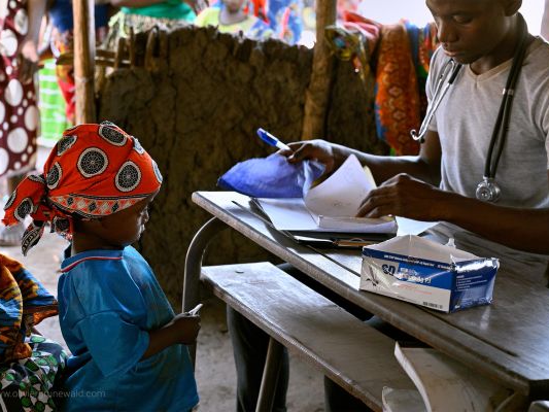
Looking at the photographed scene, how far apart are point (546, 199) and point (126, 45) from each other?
7.08ft

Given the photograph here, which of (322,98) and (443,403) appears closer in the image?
(443,403)

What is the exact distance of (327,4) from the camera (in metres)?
3.59

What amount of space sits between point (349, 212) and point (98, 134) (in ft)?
2.06

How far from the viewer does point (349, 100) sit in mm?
3771

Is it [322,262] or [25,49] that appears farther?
[25,49]

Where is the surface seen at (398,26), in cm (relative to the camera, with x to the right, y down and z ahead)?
(55, -80, 358)

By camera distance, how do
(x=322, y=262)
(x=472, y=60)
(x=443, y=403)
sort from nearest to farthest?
(x=443, y=403)
(x=322, y=262)
(x=472, y=60)

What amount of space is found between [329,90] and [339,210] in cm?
182

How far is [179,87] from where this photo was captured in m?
3.69

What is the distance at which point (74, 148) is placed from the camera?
1.78 meters

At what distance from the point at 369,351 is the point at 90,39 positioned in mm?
2402

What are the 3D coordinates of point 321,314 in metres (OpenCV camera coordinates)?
(0.13, 0.29, 2.14)

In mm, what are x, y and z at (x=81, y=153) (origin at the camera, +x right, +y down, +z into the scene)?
(-425, -115, 1781)

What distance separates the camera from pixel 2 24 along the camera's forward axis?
443 centimetres

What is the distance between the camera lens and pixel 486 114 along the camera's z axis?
2.20m

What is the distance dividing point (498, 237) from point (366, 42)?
1924mm

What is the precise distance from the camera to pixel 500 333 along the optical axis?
55.0 inches

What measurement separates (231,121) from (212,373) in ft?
3.99

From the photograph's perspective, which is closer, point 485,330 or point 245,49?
point 485,330

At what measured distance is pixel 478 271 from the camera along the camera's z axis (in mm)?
1471

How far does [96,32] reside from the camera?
15.7 feet

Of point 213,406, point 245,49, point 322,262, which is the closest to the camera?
point 322,262
